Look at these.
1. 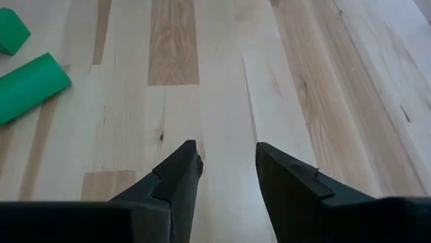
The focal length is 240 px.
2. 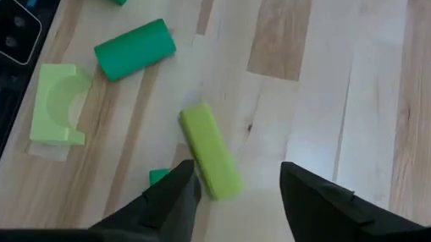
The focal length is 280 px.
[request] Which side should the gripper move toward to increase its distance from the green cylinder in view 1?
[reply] right
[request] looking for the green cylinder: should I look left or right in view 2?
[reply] left
